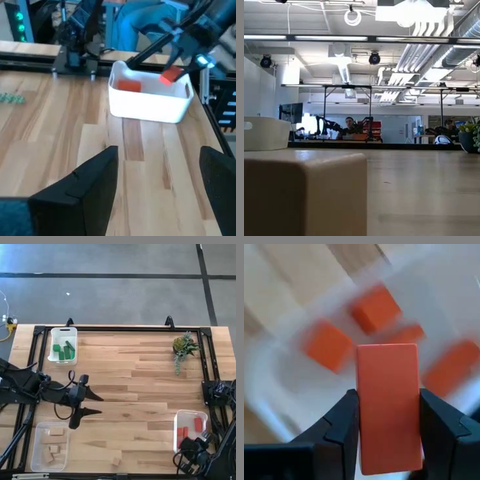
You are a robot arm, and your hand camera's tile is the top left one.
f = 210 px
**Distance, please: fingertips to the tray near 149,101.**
The Euclidean distance from the gripper fingertips to the tray near 149,101 is 0.373 m.

